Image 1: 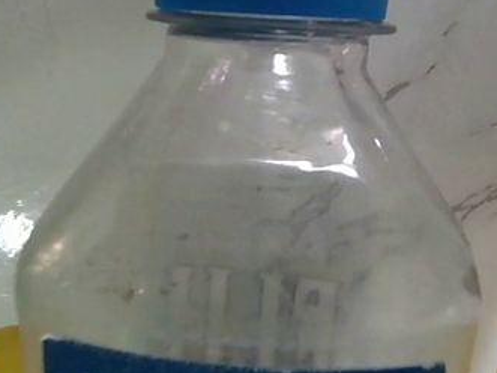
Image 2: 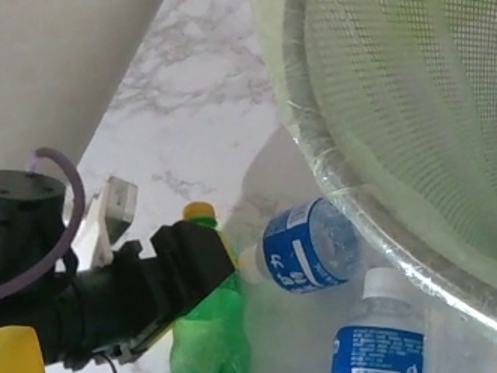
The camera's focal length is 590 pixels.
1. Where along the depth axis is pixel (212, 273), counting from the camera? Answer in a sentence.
As far as I can tell, pixel (212, 273) is 43.1 cm from the camera.
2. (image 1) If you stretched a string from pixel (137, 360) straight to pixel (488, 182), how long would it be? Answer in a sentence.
The vector from pixel (137, 360) to pixel (488, 182) has a length of 7.2 cm.
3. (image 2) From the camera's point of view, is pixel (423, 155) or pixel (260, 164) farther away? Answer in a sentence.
Of pixel (260, 164) and pixel (423, 155), the more remote from the camera is pixel (260, 164).
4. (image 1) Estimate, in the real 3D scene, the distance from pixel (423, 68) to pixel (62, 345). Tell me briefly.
The distance from pixel (423, 68) to pixel (62, 345) is 7.2 cm.
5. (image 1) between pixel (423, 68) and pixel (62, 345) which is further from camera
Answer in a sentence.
Between pixel (423, 68) and pixel (62, 345), the object deeper in the scene is pixel (423, 68).
